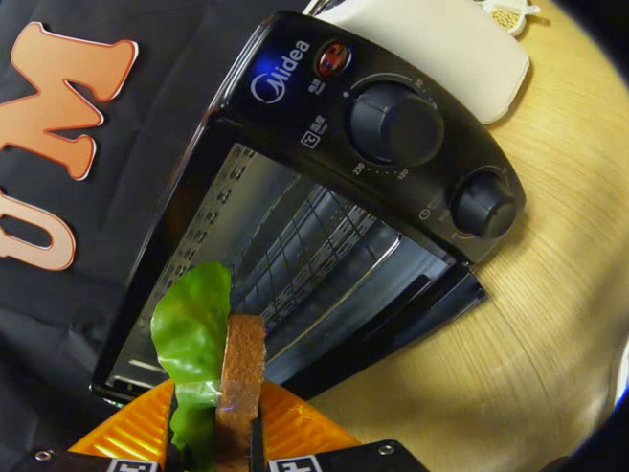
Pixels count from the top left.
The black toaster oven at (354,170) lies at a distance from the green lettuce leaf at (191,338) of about 10 centimeters.
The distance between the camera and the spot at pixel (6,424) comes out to 39 centimeters.
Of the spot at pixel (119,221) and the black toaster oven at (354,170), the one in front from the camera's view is the black toaster oven at (354,170).
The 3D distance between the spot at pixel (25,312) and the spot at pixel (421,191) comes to 117 centimeters.
